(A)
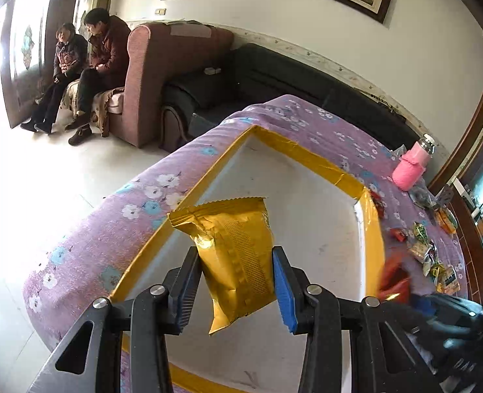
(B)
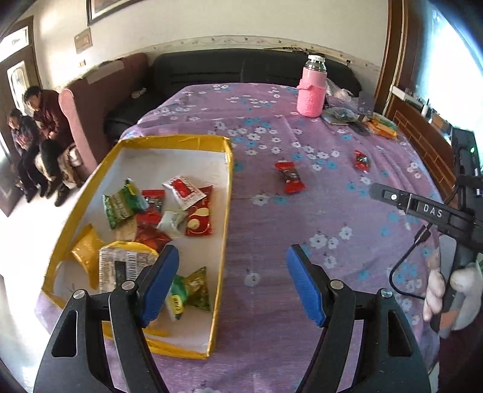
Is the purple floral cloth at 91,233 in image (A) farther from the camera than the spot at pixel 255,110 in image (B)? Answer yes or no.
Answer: no
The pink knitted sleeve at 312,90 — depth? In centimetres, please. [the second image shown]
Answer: 40.5
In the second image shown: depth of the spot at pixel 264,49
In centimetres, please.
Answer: 116.6
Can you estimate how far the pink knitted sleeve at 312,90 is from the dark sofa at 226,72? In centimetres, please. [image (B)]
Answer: 113.8
